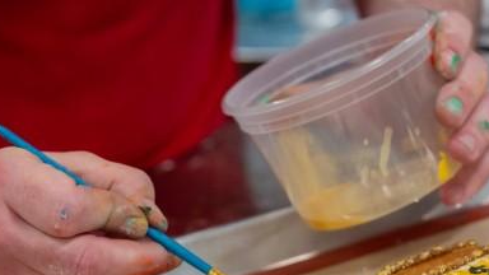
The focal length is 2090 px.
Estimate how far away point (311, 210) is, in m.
1.07
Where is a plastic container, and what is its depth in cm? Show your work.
Pixel: (350, 120)
Endpoints: (287, 191), (434, 15)
Size in pixels = √((434 - 287)² + (191 - 15)²) = 229 px
Physical size ≈ 11.8 cm
Depth = focal length · physical size / size in pixels = 2090 · 11.8 / 229 = 107.7 cm
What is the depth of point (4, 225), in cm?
95.5
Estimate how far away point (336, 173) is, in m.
1.07
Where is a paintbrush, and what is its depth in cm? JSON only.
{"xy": [149, 232], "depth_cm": 97.1}
